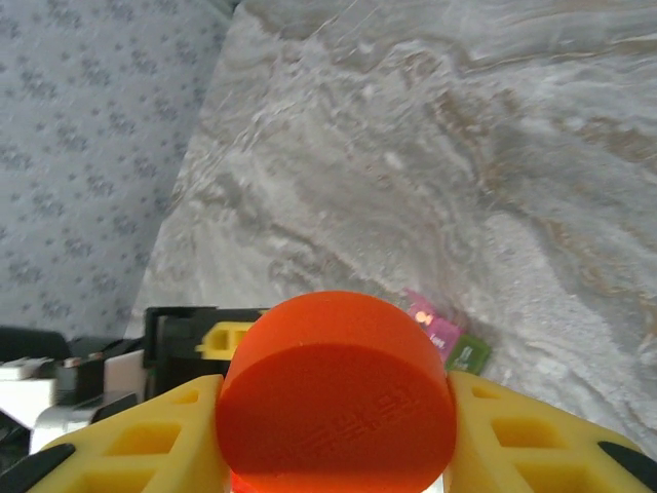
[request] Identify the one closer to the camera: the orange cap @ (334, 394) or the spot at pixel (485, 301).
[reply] The orange cap @ (334, 394)
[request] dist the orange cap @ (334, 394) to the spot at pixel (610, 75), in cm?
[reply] Roughly 42.8 cm
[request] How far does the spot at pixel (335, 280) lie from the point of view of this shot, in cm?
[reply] Roughly 49.3 cm
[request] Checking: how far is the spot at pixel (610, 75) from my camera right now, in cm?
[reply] Roughly 36.5 cm
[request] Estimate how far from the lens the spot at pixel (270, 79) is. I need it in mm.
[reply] Roughly 645 mm
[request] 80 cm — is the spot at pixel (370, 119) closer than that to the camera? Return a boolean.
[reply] True
